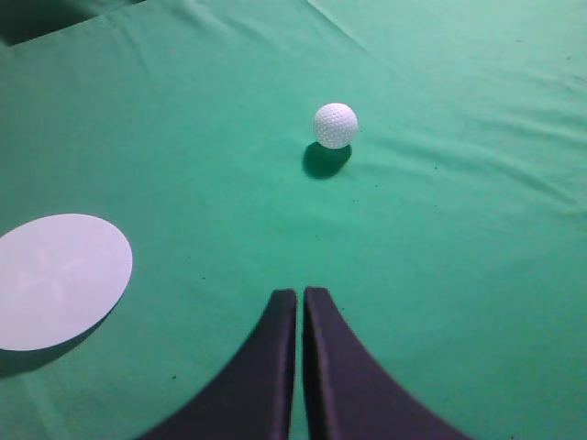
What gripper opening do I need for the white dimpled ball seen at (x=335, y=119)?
3.7 cm
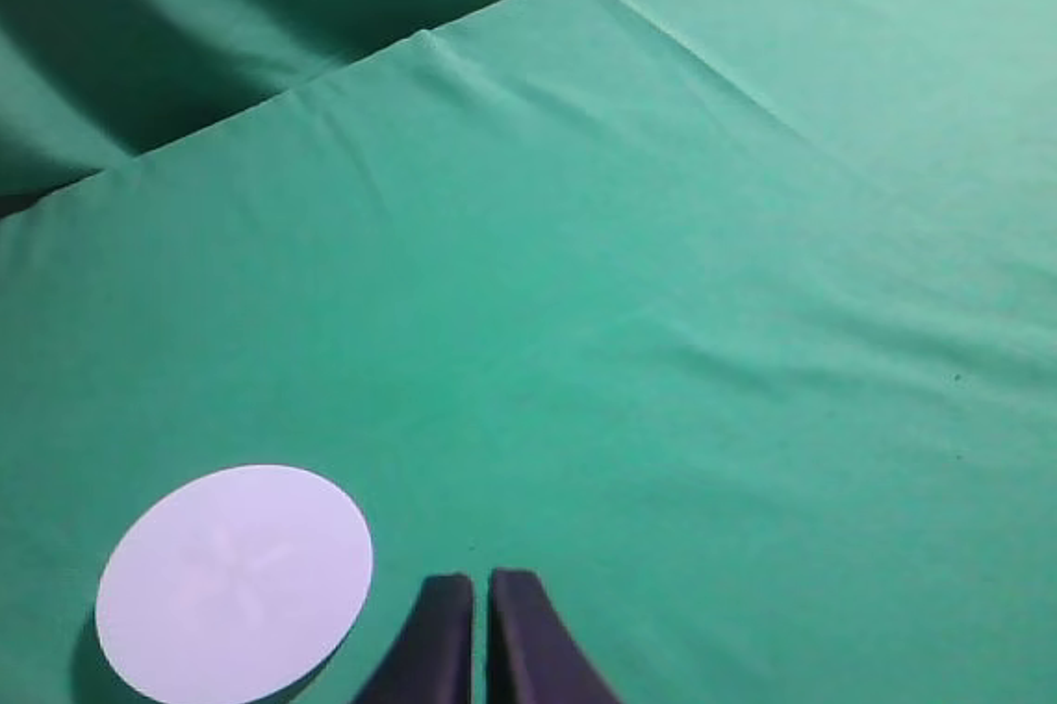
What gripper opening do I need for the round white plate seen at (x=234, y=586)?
11.7 cm
